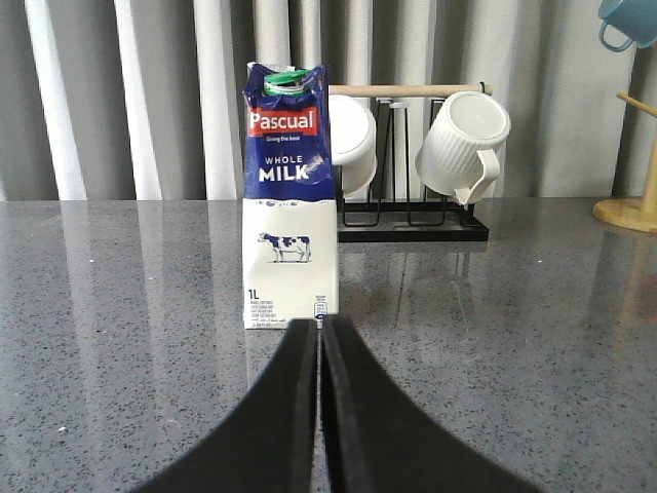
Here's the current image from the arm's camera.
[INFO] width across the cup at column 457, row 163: 8.2 centimeters
